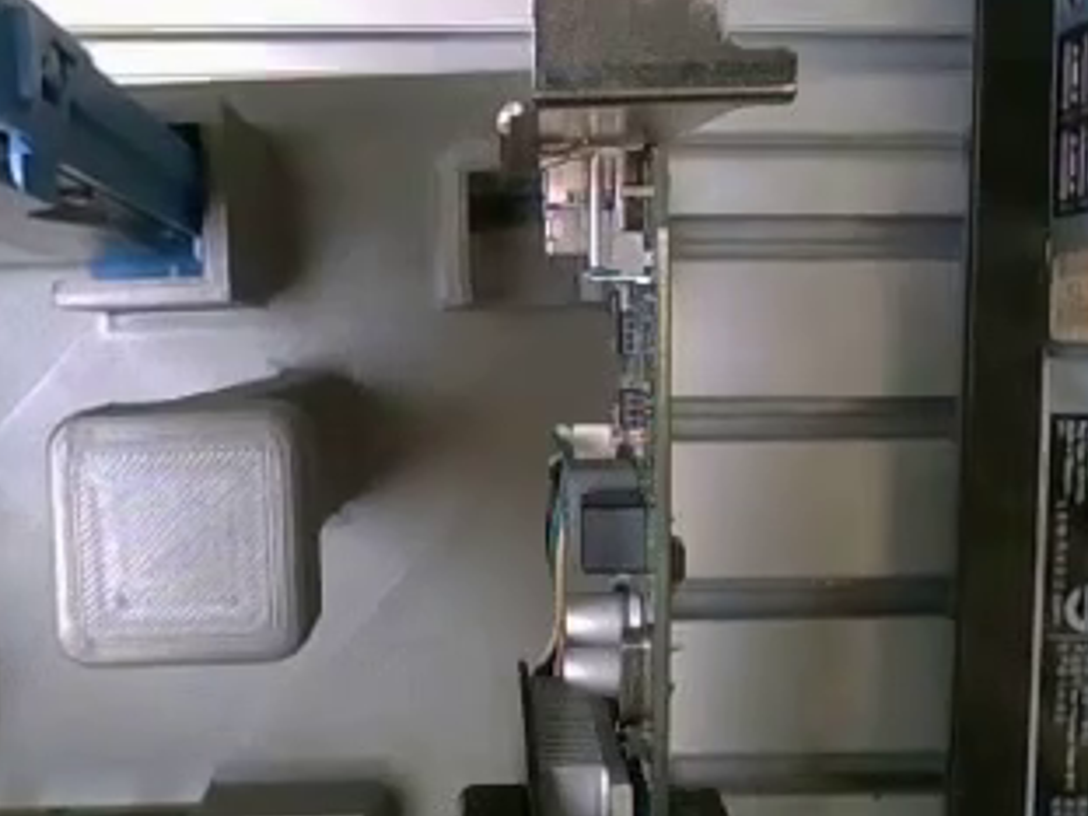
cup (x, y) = not visible
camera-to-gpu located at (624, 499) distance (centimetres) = 14.7
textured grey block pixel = (187, 530)
